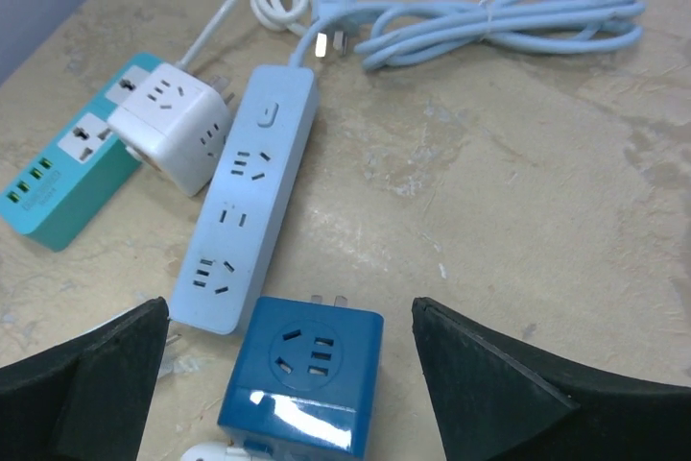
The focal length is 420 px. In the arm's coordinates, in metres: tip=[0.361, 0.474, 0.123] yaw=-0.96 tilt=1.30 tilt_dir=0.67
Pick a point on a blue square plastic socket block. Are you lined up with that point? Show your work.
Blue square plastic socket block: at (300, 393)
Where the gripper would land if it went straight down: (307, 333)
Error right in the picture ≈ -0.002 m
Error up in the picture ≈ -0.024 m
Picture right, in the arm's axes = (cos(yaw), sin(yaw)) = (cos(-0.96), sin(-0.96)) = (0.574, -0.819)
Picture up, in the arm's axes = (-sin(yaw), cos(yaw)) = (0.819, 0.574)
Move = error right × picture right + error up × picture up = -0.002 × (0.574, -0.819) + (-0.024) × (0.819, 0.574) = (-0.021, -0.012) m
Goal = tip + move = (0.361, 0.474) + (-0.021, -0.012) = (0.340, 0.462) m
Length of the move = √((-0.021)² + (-0.012)²) = 0.024 m
Lined up (within 0.02 m)? 0.024 ≥ 0.02, so no
